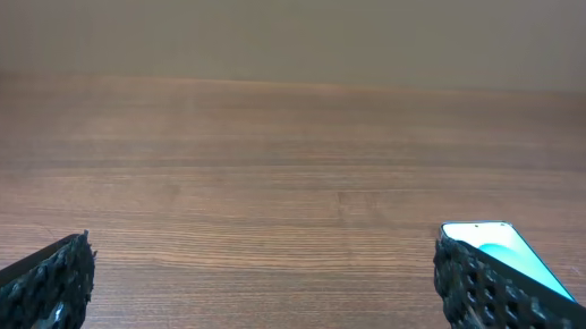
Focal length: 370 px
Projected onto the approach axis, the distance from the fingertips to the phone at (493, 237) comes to 18 centimeters.
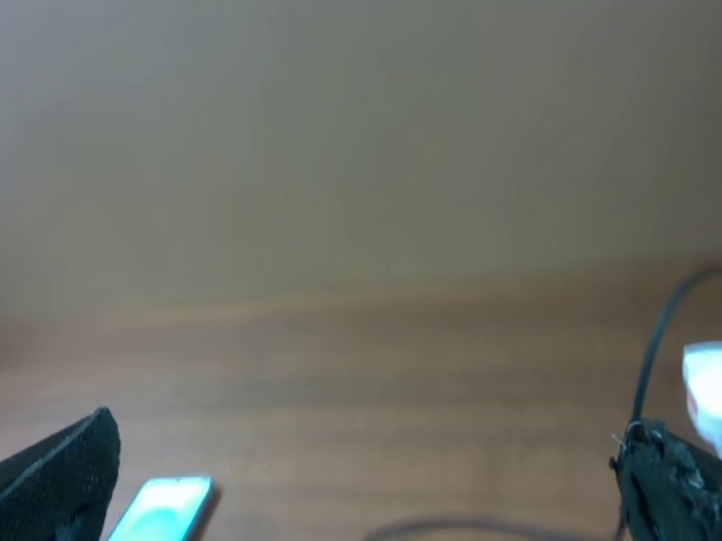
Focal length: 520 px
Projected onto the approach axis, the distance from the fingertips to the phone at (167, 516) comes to 21 centimeters.
